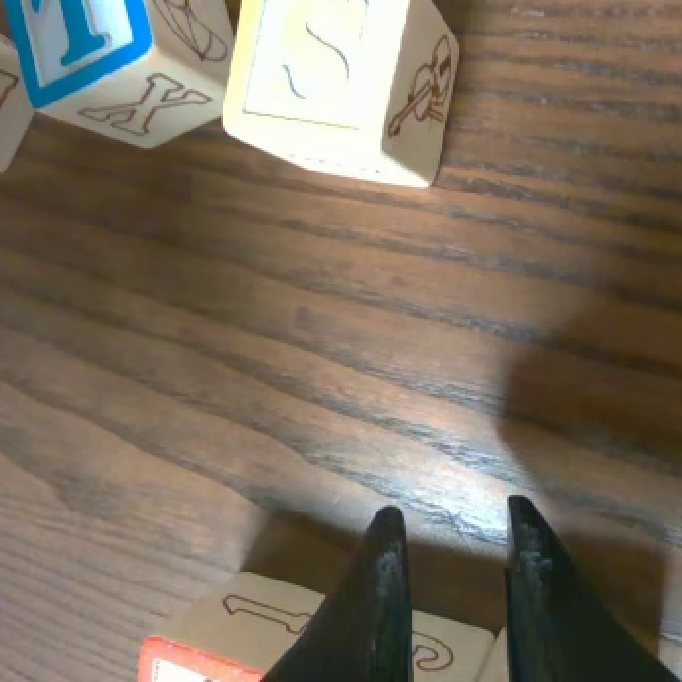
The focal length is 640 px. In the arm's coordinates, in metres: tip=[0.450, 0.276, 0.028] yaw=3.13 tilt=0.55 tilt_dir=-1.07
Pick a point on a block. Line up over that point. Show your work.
Block: pixel (345, 50)
Where the gripper would land: (485, 508)
Error right in the image: about -0.015 m
Error up in the image: about 0.078 m
Image right, in the arm's axes = (cos(yaw), sin(yaw)) = (cos(3.13), sin(3.13)) = (-1.000, 0.012)
Image up, in the arm's axes = (-sin(yaw), cos(yaw)) = (-0.012, -1.000)
Move = error right * image right + error up * image up = -0.015 * (-1.000, 0.012) + 0.078 * (-0.012, -1.000) = (0.014, -0.078) m
New position = tip + move = (0.450, 0.276) + (0.014, -0.078) = (0.464, 0.198) m
Length of the move = sqrt(0.014^2 + (-0.078)^2) = 0.079 m
Lined up before moving (within 0.02 m)? 0.079 >= 0.02, so no
